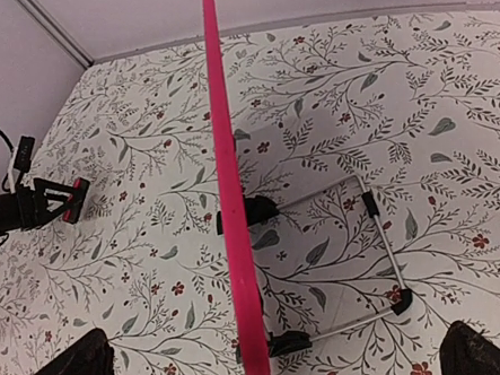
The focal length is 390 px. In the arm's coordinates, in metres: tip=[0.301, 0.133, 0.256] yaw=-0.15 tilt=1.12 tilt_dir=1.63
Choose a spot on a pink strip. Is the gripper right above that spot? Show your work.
Pink strip: at (243, 280)
Going straight down, the gripper lands at: (277, 352)
Offset right in the image ~ 0.001 m
Offset up in the image ~ 0.014 m
Image right, in the arm's axes = (cos(yaw), sin(yaw)) = (cos(-0.15), sin(-0.15)) = (0.989, -0.149)
Image up, in the arm's axes = (-sin(yaw), cos(yaw)) = (0.149, 0.989)
Move = offset right * image right + offset up * image up = 0.001 * (0.989, -0.149) + 0.014 * (0.149, 0.989) = (0.003, 0.014) m
New position = tip + move = (0.301, 0.133) + (0.003, 0.014) = (0.304, 0.147) m
Distance to move = sqrt(0.003**2 + 0.014**2) = 0.014 m
Lined up (within 0.02 m)? 0.014 < 0.02, so yes
